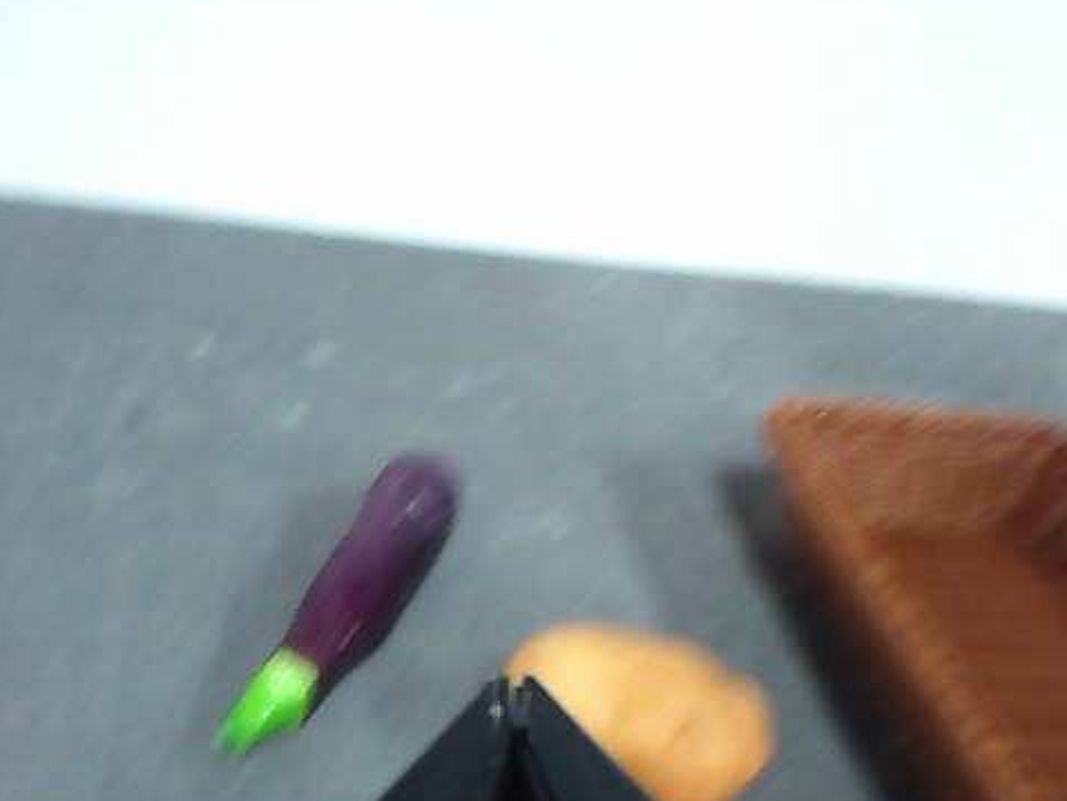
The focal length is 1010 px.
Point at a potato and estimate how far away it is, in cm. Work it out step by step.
Pixel: (655, 717)
Edge pixels: (566, 625), (753, 780)
Size in the image = √((753 − 566)² + (780 − 625)²) = 243 px
True size ≈ 7.9 cm
Distance from the camera = focal length × true size ÷ size in the image = 1010 × 7.9 ÷ 243 = 32.8 cm
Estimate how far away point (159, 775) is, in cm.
33.3
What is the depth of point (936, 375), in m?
0.739
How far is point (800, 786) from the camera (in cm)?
38.5
